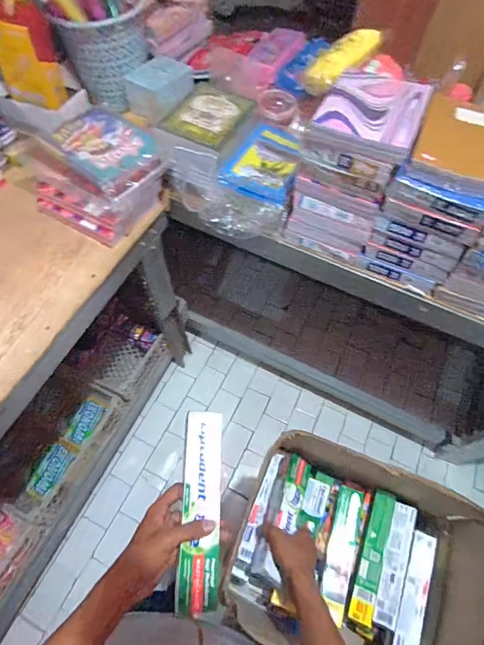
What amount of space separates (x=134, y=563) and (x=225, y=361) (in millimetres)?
1105

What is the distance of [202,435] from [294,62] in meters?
0.911

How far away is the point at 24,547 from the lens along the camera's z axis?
1009 millimetres

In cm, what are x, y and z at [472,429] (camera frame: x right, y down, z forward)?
(79.8, 37.0, 128.6)

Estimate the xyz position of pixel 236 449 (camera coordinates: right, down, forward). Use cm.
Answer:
(-2.1, 47.4, 138.2)

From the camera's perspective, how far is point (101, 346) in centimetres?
131.1

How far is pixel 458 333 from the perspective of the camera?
132.0 centimetres

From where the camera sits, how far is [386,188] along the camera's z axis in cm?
63.2

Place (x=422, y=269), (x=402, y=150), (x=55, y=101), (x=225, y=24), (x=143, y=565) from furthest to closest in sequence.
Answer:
(x=225, y=24) > (x=55, y=101) > (x=422, y=269) > (x=402, y=150) > (x=143, y=565)

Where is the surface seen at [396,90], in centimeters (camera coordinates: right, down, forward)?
(27.9, -42.0, 67.1)

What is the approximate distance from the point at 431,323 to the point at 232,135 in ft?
3.357

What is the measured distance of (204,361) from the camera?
4.924ft

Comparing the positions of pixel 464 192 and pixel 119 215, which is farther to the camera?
pixel 119 215

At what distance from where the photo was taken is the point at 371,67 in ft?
2.710

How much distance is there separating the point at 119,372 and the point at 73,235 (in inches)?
26.18

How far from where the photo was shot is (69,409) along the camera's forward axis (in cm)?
124.3

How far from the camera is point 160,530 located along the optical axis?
0.434 meters

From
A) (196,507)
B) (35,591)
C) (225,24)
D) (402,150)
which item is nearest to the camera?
(196,507)

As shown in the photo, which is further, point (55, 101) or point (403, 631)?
point (55, 101)

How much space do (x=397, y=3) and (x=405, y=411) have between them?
1304 millimetres

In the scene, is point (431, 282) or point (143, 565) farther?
point (431, 282)

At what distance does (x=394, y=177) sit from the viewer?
615mm

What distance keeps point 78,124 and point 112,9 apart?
1.195 ft
